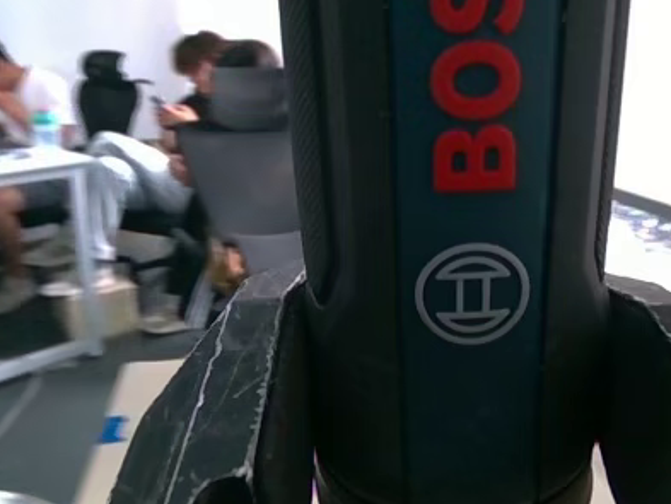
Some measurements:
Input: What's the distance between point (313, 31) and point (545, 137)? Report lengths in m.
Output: 0.024 meters
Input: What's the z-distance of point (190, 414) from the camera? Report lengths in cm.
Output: 6.5 centimeters
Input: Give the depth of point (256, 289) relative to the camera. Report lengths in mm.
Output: 83 millimeters
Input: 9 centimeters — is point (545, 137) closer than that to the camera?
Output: yes
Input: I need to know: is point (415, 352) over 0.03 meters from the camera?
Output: yes
